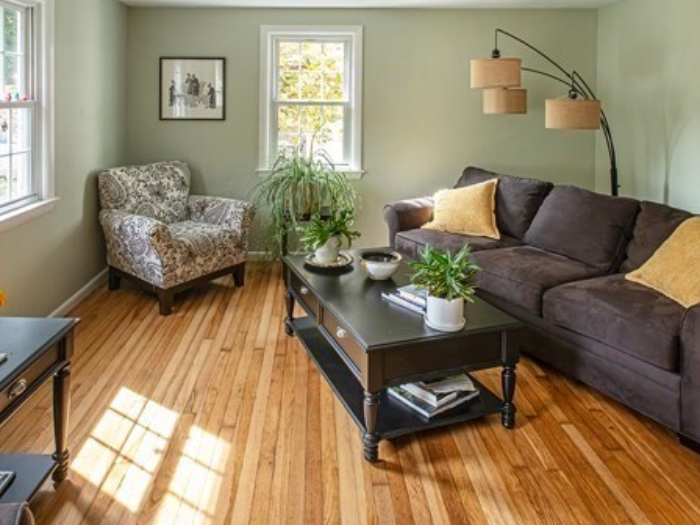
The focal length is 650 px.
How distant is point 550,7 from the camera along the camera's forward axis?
5545 millimetres

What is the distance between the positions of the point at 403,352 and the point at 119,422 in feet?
4.31

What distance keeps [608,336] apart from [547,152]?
3206 mm

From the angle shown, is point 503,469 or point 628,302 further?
point 628,302

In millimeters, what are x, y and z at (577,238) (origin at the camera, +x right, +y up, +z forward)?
(1383, 149, 4055)

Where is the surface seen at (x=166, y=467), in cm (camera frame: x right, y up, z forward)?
(-72, -80, 254)

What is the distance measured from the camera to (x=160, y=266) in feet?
14.2

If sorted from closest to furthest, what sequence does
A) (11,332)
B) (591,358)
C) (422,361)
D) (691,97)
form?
1. (11,332)
2. (422,361)
3. (591,358)
4. (691,97)

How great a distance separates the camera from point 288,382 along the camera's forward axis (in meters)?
3.38

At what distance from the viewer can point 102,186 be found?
15.7 ft

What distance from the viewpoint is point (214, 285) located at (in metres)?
5.21

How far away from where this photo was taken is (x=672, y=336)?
2765 mm

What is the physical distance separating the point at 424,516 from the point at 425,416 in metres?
0.57

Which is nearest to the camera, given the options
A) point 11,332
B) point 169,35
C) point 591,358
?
point 11,332

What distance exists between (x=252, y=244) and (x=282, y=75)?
5.01 feet

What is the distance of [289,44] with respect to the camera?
571 centimetres

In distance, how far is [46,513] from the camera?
2198mm

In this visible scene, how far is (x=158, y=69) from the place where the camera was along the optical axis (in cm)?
562

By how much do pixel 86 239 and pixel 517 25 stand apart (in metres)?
3.99

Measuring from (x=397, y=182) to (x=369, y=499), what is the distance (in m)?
3.85

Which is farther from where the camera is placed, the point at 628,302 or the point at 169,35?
the point at 169,35

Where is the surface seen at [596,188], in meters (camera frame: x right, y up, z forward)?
(2.20, 0.67, 5.97)

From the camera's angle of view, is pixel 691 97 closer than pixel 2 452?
No
